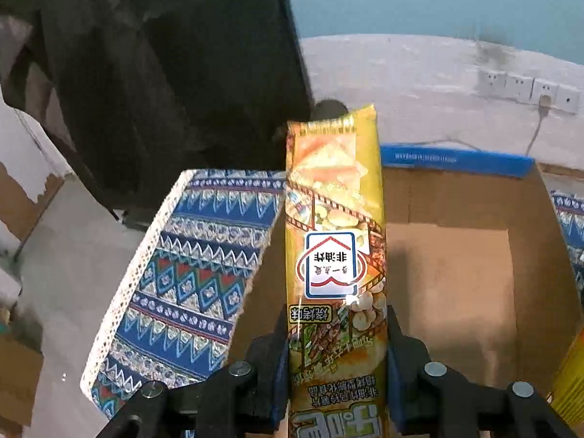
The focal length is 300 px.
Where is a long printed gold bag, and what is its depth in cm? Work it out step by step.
Pixel: (335, 216)
Endpoints: (288, 323), (386, 322)
Apparent size = sqrt((386 - 288)^2 + (323 - 322)^2) = 98 px
Real size: about 3.1 cm
Depth = focal length * real size / apparent size = 300 * 3.1 / 98 = 9.5 cm
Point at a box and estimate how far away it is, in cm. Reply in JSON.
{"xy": [480, 273], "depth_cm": 29.2}
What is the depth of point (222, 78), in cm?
47.8
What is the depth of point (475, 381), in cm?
22.8
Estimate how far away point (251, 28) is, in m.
0.508
